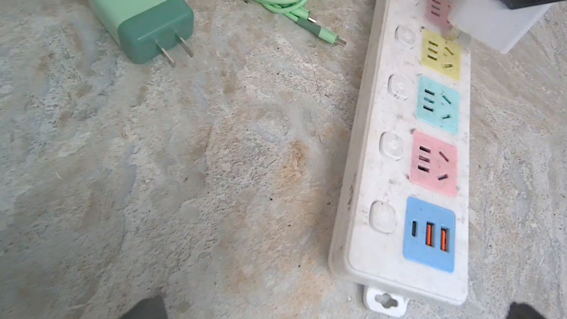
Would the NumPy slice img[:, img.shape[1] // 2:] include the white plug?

yes

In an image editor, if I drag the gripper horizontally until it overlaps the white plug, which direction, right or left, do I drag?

right

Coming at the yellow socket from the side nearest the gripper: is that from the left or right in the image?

left

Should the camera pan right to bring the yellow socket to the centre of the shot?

yes

